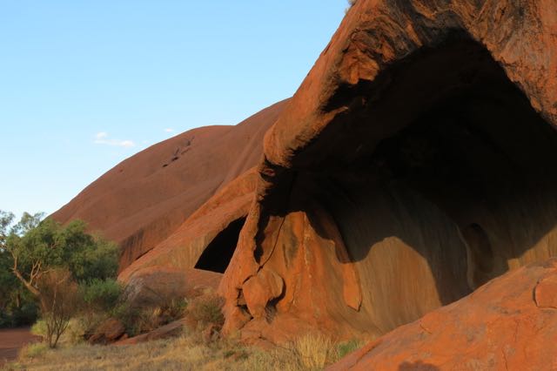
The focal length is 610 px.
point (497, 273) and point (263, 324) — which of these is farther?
point (263, 324)

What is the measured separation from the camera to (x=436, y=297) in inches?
335

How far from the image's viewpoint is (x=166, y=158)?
5594cm

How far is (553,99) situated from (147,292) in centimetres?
1548

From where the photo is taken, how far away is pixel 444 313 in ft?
13.6

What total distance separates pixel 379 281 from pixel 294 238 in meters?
1.82

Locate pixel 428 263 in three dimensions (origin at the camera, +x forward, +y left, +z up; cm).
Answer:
(872, -215, -112)

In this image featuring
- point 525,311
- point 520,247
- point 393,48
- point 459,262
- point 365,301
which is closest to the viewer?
point 525,311

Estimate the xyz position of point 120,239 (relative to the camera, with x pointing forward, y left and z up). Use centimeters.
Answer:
(3944, 1025, -347)

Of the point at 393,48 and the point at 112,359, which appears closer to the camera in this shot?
the point at 393,48

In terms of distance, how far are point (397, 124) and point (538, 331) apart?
15.0 ft

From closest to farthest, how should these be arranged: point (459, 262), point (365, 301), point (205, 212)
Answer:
point (459, 262), point (365, 301), point (205, 212)

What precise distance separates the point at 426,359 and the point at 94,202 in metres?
49.2

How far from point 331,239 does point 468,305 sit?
6.40m

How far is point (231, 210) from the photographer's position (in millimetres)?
23922

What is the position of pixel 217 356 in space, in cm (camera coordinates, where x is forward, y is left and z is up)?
(945, 95, -266)

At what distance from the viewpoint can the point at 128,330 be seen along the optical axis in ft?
50.6

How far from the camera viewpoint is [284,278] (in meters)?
10.7

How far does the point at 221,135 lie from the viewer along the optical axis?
171 feet

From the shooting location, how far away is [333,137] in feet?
24.6

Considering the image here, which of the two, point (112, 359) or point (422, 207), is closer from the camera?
point (422, 207)

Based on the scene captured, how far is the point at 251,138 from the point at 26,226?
56.4ft

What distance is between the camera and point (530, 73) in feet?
12.2
